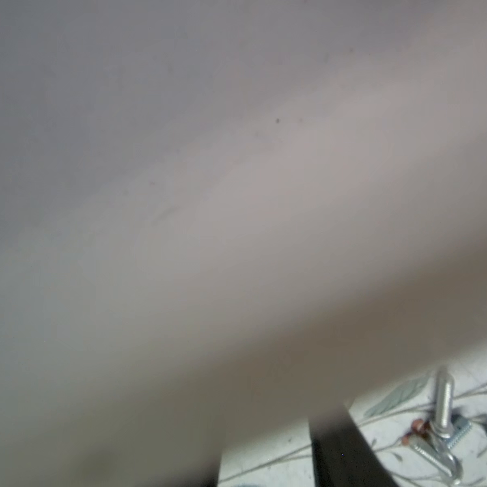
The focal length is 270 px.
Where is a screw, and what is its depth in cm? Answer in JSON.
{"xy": [441, 423], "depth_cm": 10.4}
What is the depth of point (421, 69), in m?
0.070
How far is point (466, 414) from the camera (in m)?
0.109
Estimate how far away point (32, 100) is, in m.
0.066
